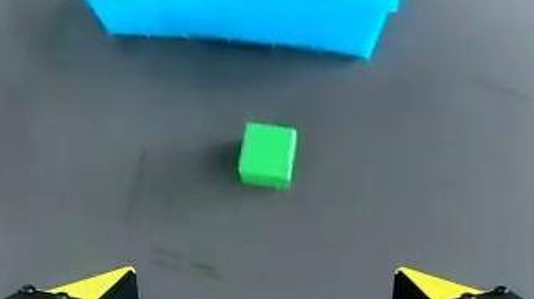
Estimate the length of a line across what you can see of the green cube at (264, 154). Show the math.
True size ≈ 3.2 cm
Endpoints: (238, 151), (294, 159)
Apparent size = √((294 − 238)² + (159 − 151)²) = 57 px
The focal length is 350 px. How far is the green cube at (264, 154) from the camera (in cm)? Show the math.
Distance = focal length × true size / apparent size = 350 × 3.2 / 57 = 19.6 cm
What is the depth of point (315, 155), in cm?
23.0
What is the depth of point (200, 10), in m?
0.224
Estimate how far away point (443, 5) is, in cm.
27.0
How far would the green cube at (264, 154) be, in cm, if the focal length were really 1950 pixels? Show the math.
Distance = focal length × true size / apparent size = 1950 × 3.2 / 57 = 109.5 cm
